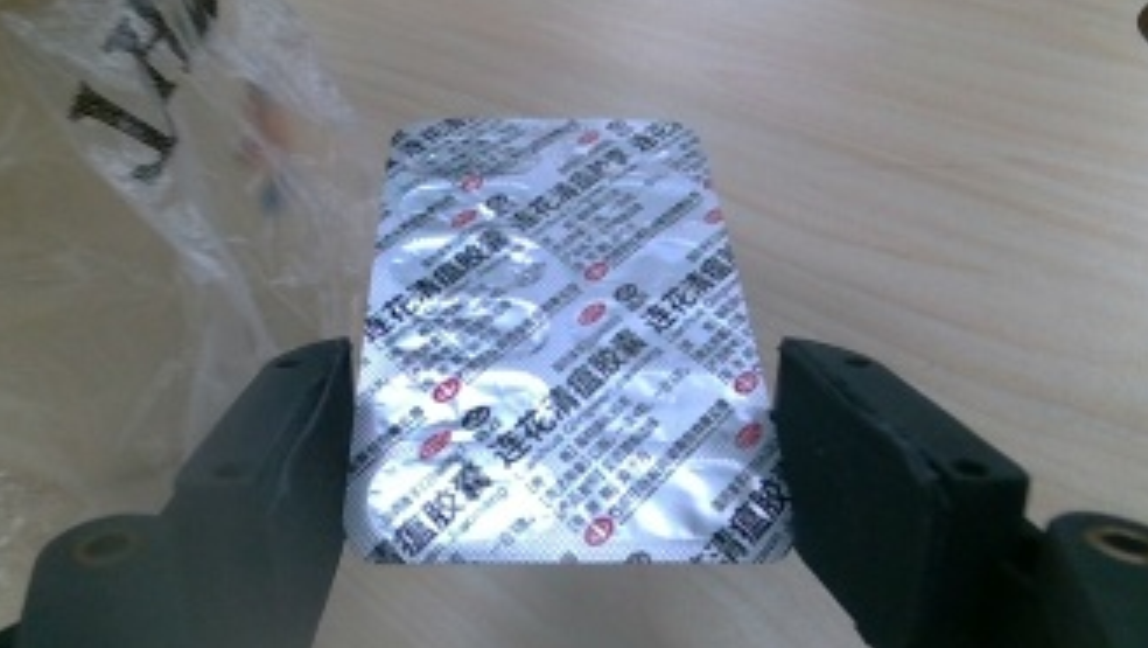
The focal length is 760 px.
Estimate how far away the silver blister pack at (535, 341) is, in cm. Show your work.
Real span ≈ 4.8 cm
Endpoints: (365, 341), (754, 341)
Span in the image = 754 - 365 = 389 px
Distance = focal length * real span / span in the image = 760 * 4.8 / 389 = 9.4 cm
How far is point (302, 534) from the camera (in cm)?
7.5
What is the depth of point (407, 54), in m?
0.311
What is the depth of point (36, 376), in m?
0.152
